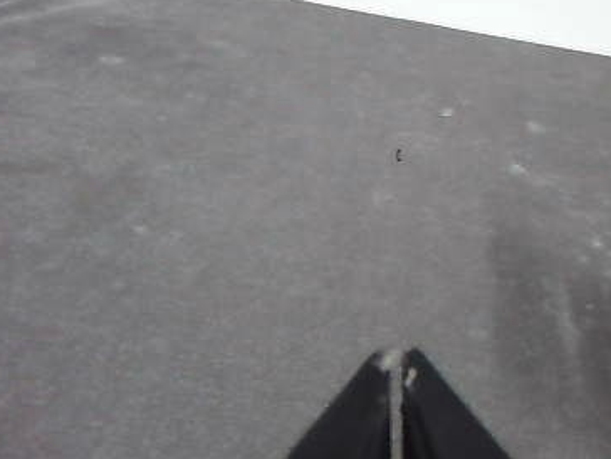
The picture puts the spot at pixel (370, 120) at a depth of 20.1 in.
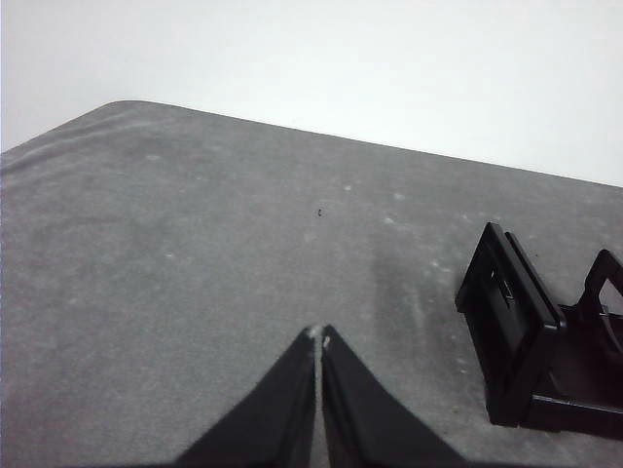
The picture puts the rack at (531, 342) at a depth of 9.6 in.
